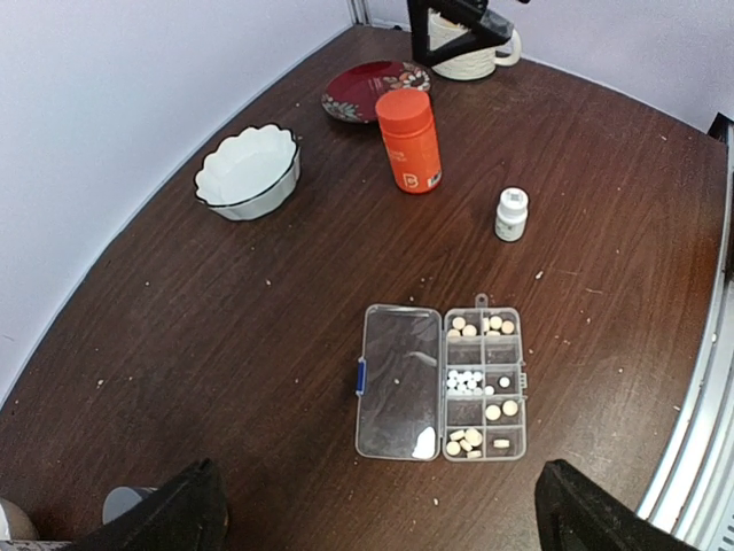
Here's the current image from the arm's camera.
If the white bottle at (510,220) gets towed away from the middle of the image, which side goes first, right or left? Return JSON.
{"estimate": "right"}
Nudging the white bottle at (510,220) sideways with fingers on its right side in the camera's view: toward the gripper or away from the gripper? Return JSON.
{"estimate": "toward the gripper"}
